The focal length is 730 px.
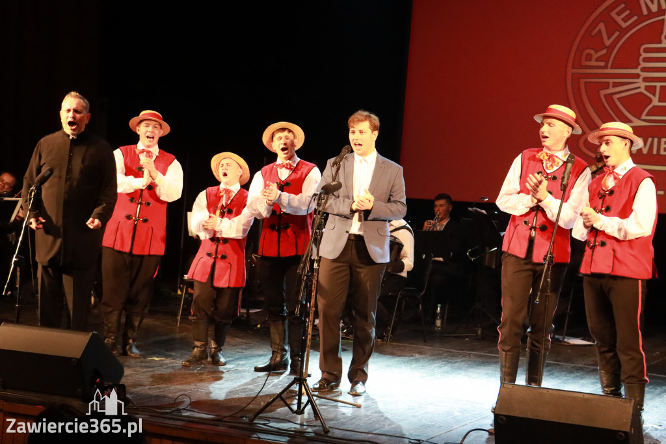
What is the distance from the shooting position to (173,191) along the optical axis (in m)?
5.52

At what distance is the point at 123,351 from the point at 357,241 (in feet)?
7.07

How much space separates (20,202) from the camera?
4.41 meters

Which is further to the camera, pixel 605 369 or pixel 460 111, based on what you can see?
pixel 460 111

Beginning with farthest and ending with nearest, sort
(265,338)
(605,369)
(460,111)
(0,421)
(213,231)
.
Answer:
(460,111) > (265,338) > (213,231) > (605,369) > (0,421)

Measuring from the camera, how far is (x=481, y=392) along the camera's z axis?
4941mm

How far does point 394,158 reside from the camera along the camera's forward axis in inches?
352

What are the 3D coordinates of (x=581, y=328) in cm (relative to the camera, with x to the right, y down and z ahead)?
(284, 122, 832)

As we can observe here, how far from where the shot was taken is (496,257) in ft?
23.3

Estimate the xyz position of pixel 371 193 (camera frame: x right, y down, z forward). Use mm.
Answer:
(240, -183, 4586)

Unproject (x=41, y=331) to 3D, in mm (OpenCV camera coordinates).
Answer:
(-1375, 518, 3434)

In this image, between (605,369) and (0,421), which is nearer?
(0,421)

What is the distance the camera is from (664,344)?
7.39 metres

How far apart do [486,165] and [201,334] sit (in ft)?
14.0

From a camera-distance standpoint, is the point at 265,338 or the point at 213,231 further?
the point at 265,338

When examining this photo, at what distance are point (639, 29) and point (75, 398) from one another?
6693mm

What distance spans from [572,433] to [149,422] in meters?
1.96

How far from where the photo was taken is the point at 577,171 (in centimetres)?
422

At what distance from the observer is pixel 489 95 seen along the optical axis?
27.3 ft

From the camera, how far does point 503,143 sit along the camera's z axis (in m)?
8.20

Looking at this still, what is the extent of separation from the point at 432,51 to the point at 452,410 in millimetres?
5330

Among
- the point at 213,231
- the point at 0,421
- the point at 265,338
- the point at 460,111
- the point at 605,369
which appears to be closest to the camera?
the point at 0,421

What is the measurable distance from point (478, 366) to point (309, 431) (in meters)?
2.58
